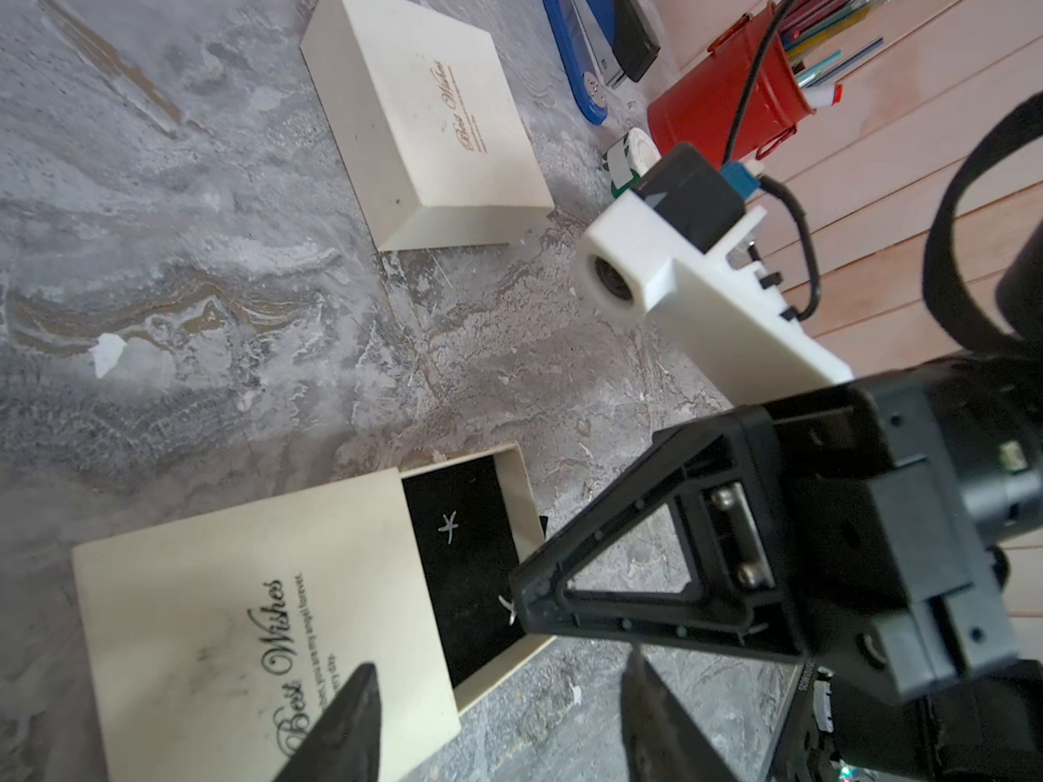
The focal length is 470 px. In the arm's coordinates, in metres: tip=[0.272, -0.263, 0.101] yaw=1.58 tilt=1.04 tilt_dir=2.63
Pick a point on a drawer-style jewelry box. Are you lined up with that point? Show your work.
Drawer-style jewelry box: at (250, 618)
Spot straight below the gripper: (387, 659)
Gap right in the picture ≈ -0.037 m
Gap up in the picture ≈ 0.010 m
Picture right, in the arm's axes = (cos(yaw), sin(yaw)) = (cos(1.58), sin(1.58)) = (-0.009, 1.000)
Picture up, in the arm's axes = (-sin(yaw), cos(yaw)) = (-1.000, -0.009)
Move = gap right · picture right + gap up · picture up = -0.037 · (-0.009, 1.000) + 0.010 · (-1.000, -0.009) = (-0.010, -0.037) m
New position = tip + move = (0.272, -0.263) + (-0.010, -0.037) = (0.262, -0.300) m
Distance to move = √((-0.010)² + (-0.037)²) = 0.038 m
Lined up (within 0.02 m)? 0.038 ≥ 0.02, so no
